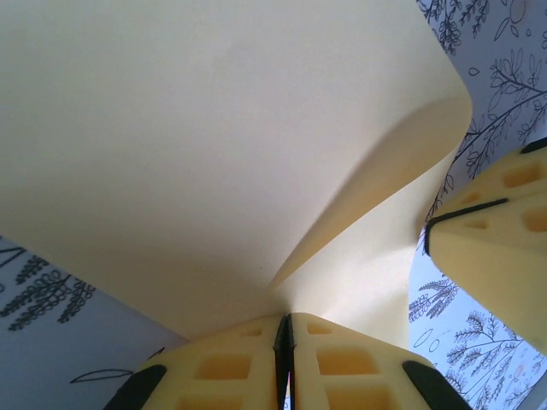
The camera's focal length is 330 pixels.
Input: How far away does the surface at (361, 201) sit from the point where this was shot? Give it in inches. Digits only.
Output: 3.8
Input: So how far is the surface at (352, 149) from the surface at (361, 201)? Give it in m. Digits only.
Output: 0.016
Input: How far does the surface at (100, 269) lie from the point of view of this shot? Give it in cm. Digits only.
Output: 6.4
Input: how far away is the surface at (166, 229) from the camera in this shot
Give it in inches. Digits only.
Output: 2.7
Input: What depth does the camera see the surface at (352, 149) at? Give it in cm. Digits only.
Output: 9.0
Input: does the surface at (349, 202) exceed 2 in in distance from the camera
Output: Yes
